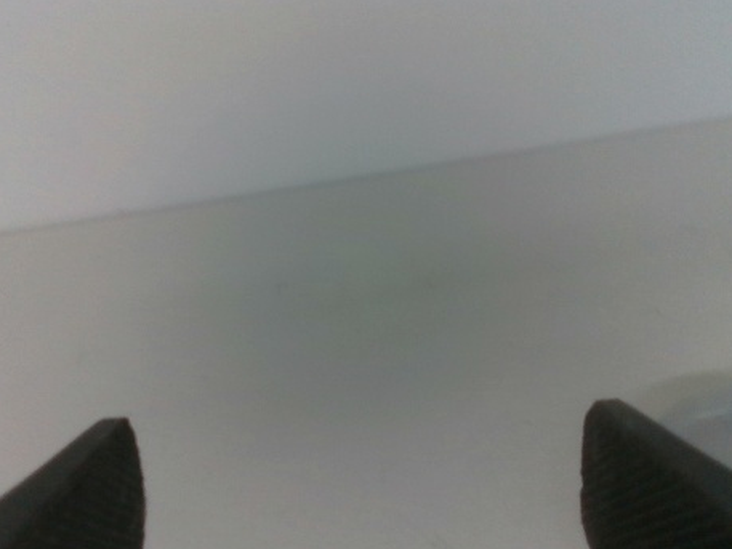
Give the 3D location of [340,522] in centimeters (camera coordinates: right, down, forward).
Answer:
(-1.5, 14.0, 40.9)

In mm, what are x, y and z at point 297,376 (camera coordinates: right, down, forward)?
(-47, 69, 487)

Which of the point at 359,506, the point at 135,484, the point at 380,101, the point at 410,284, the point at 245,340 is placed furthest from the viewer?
the point at 380,101

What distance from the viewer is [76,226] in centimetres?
60.9

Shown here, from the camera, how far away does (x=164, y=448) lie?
0.448 metres

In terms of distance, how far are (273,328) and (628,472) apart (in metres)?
0.431

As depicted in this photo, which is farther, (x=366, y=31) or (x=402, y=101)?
(x=402, y=101)

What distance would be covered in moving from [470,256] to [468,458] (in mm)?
186

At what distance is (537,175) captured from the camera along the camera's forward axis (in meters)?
0.650

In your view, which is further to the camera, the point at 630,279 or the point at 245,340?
the point at 630,279

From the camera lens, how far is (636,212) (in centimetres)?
61.5

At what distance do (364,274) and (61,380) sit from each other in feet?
0.752

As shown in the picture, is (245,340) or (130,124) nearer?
(245,340)

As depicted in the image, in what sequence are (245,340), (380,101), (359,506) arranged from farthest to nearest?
(380,101)
(245,340)
(359,506)

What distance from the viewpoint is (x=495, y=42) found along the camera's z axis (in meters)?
0.586

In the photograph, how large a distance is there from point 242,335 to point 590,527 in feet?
1.372

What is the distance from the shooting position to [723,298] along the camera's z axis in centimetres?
54.7

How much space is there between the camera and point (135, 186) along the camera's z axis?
592 mm

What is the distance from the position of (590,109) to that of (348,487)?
41.4cm

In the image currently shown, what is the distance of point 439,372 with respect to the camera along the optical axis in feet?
1.606

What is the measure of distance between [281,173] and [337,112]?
0.235 ft

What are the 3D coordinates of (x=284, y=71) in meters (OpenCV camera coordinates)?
(-0.063, -0.157, 0.559)

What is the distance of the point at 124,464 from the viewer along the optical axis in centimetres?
10.9
